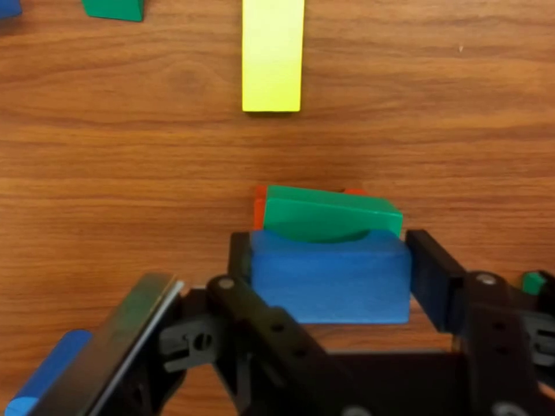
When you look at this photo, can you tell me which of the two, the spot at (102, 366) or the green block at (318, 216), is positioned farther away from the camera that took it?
the green block at (318, 216)

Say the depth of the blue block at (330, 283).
6.2 in

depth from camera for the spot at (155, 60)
9.0 in

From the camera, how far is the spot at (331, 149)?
9.5 in

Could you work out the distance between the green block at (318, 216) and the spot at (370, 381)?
3.8 in

